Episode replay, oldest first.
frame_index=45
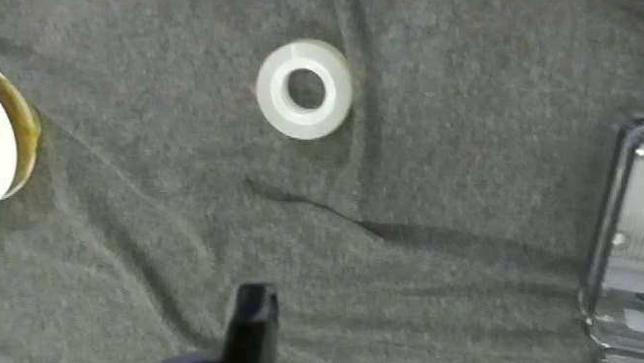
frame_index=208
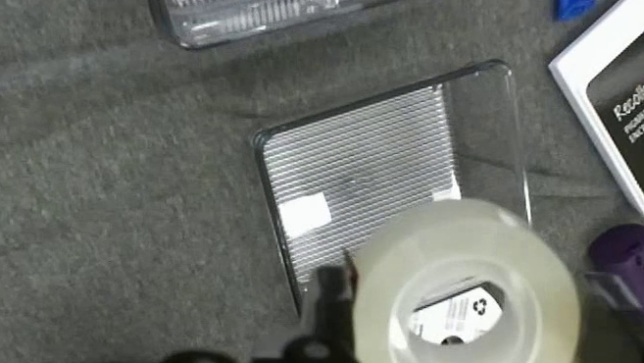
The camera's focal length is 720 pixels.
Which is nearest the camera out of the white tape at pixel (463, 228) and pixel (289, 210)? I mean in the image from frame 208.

white tape at pixel (463, 228)

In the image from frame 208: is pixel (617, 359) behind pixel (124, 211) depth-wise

Nope

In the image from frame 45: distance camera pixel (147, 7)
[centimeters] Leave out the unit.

42.8

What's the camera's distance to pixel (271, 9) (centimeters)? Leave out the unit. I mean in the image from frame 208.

26.8

